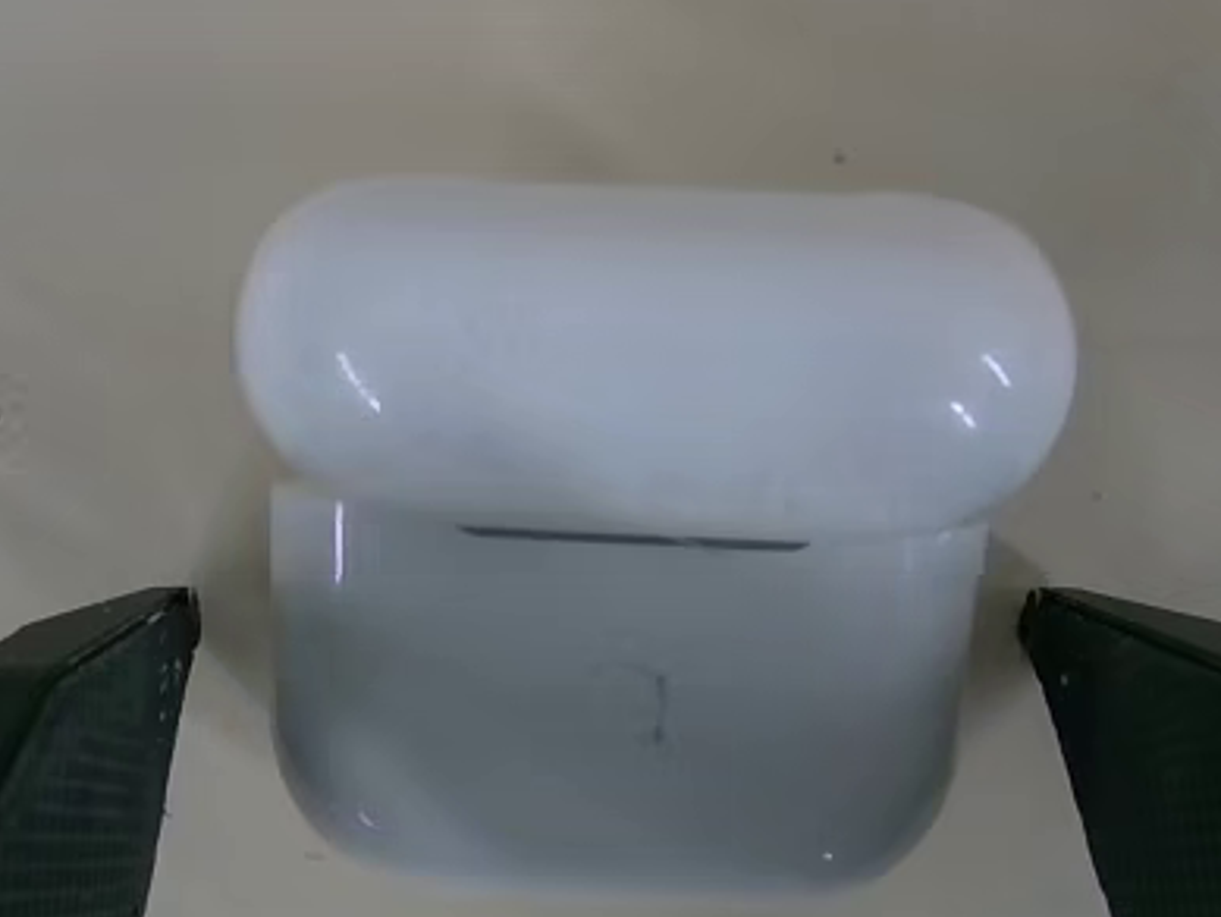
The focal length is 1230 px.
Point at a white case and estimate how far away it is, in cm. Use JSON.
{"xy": [641, 529], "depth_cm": 7.8}
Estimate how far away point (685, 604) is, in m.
0.083
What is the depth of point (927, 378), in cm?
7.2
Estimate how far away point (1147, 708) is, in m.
0.082
